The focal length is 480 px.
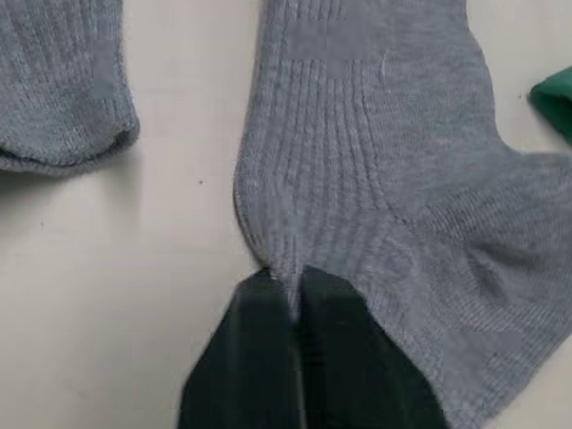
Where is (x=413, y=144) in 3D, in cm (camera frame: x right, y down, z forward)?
(3.3, -1.8, 12.5)

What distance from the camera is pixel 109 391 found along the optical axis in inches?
3.12

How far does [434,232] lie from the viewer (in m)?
0.12

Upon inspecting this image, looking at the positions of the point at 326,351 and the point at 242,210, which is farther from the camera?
the point at 242,210

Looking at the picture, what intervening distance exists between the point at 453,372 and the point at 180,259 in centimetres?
6.6

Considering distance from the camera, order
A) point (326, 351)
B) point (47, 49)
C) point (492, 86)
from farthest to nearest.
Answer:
point (492, 86), point (47, 49), point (326, 351)

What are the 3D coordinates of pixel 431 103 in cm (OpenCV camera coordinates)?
(3.9, -3.0, 13.3)

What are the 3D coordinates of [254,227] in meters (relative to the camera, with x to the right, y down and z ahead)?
(-0.007, 0.003, 0.099)

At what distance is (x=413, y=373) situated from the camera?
2.69 inches

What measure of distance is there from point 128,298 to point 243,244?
0.084ft

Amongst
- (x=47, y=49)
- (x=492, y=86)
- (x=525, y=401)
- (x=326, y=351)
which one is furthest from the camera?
(x=492, y=86)

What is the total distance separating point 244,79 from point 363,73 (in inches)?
1.30

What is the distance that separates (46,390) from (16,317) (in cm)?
1.3

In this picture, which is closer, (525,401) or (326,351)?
(326,351)

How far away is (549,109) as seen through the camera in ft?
0.53

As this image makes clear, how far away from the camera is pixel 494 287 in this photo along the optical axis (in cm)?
11.9

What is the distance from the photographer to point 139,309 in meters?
0.09

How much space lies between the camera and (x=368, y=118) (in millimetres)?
122

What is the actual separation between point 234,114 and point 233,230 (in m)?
0.03

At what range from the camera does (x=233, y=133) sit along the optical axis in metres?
0.11

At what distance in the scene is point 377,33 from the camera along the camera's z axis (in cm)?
13.4

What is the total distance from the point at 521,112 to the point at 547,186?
41mm

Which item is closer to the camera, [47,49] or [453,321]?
[47,49]
